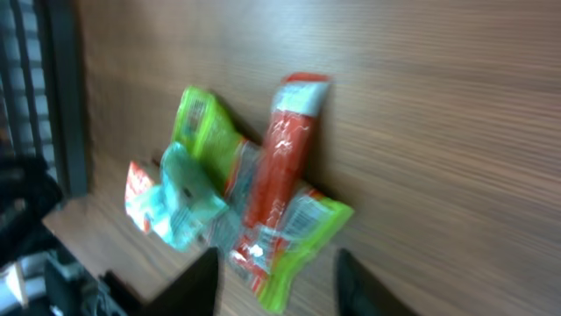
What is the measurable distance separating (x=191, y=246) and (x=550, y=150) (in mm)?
325

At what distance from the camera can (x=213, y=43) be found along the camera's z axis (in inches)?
9.90

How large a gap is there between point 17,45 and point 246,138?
33.7 centimetres

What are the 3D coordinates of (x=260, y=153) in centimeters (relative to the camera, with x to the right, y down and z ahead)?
(-1.3, -0.3, 22.4)

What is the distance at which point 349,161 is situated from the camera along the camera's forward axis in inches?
7.85

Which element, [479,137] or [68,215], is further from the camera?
[68,215]

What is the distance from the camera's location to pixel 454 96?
15.6 centimetres

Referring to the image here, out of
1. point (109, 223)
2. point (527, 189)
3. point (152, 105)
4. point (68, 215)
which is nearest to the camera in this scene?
point (527, 189)

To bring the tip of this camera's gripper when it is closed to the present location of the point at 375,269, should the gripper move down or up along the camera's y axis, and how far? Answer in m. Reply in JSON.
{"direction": "down", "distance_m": 0.046}

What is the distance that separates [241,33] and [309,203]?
0.480ft

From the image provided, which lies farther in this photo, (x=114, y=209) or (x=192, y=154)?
(x=114, y=209)

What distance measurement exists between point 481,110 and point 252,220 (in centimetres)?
15.8

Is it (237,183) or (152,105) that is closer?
(237,183)

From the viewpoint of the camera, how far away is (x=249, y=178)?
0.228 meters

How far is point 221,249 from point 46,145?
12.94 inches

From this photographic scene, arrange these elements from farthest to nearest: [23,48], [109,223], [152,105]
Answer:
[109,223] → [23,48] → [152,105]

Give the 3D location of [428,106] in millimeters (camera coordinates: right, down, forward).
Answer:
(88, -29, 165)

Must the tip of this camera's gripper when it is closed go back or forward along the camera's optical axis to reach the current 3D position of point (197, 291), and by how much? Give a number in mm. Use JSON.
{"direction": "back", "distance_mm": 25}

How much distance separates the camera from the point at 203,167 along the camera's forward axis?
0.876 ft

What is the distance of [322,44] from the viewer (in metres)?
0.194

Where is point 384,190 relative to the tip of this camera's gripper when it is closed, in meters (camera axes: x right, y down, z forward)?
(0.071, -0.012, 0.094)

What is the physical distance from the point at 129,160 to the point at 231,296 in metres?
0.221

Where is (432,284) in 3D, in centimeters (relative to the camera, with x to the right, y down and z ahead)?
(10.1, 8.3, 18.3)

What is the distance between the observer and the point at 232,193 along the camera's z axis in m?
0.246

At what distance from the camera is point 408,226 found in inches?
7.28

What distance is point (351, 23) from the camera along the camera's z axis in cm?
18.0

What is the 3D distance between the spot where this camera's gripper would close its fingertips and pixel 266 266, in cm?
13.3
